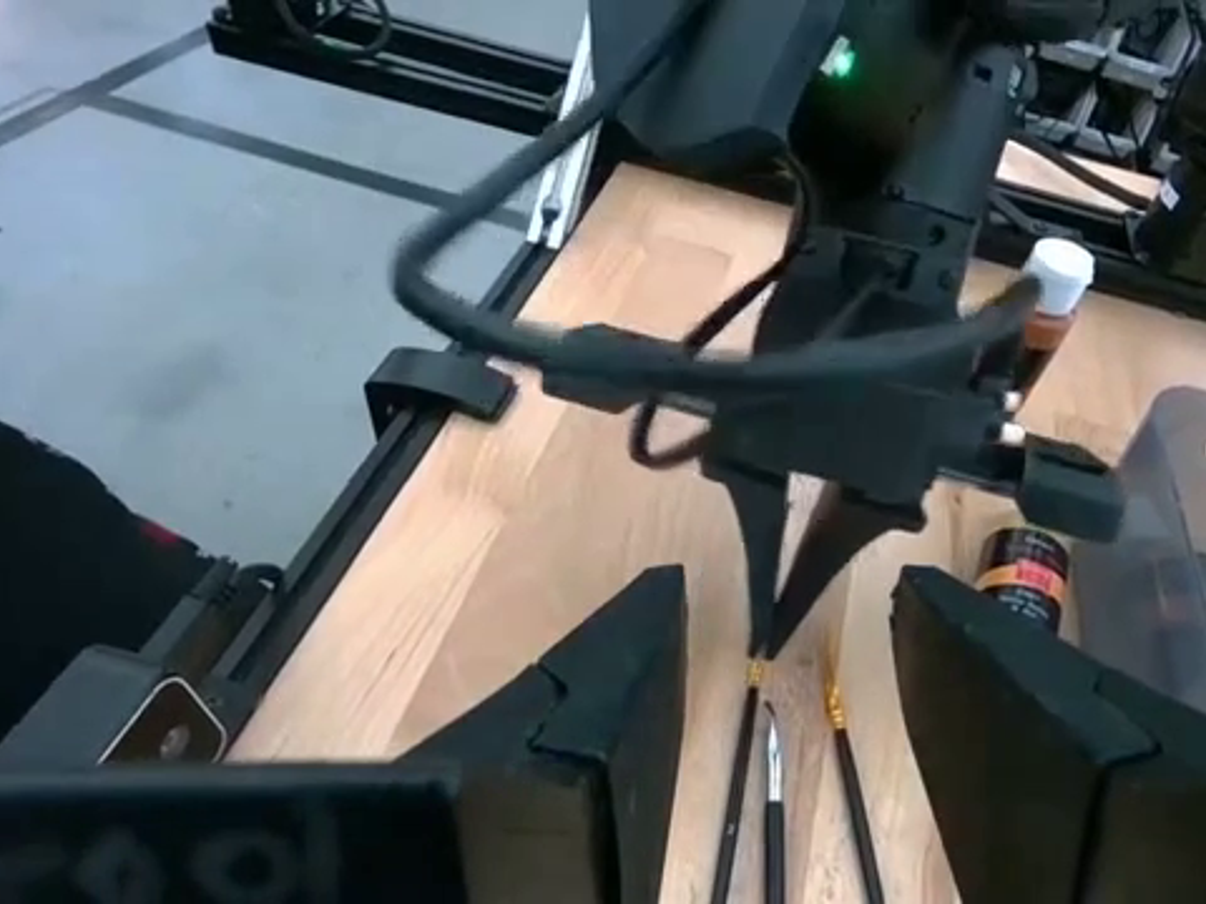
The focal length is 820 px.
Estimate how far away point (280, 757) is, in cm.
25.5
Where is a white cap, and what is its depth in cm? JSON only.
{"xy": [1059, 262], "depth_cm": 33.7}
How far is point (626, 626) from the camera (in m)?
0.085
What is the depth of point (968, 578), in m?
0.347
